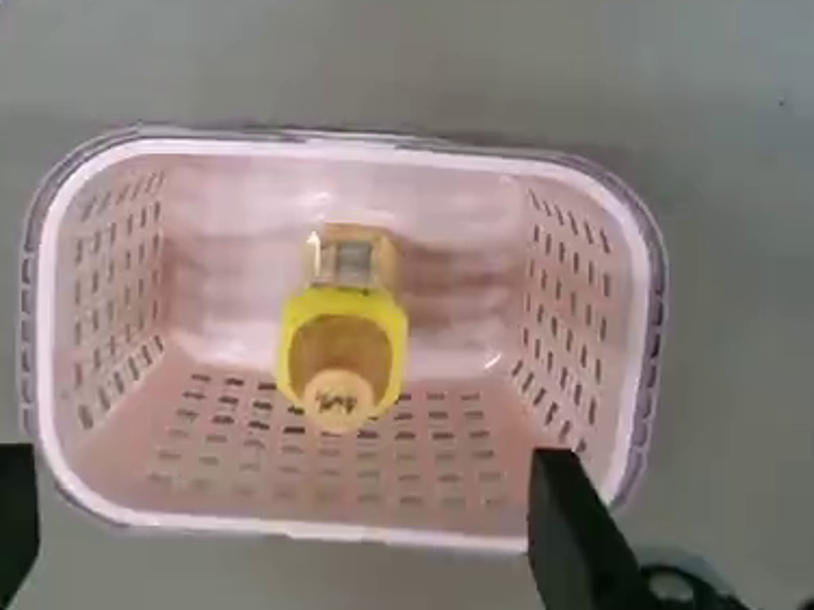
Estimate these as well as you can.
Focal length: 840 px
So if I just push forward from here, do I pass within 0.9 in of the drink?
=> no
How far should you strafe to line up with the basket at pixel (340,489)? Measure in inches.
=> right: 0.3 in
If we only count the gripper's forward direction, how far is the basket from the fingertips? Measure in inches.
=> 10.8 in
Measured only along the gripper's pointing direction, how far away from the fingertips is the drink? Measure in inches.
=> 8.6 in
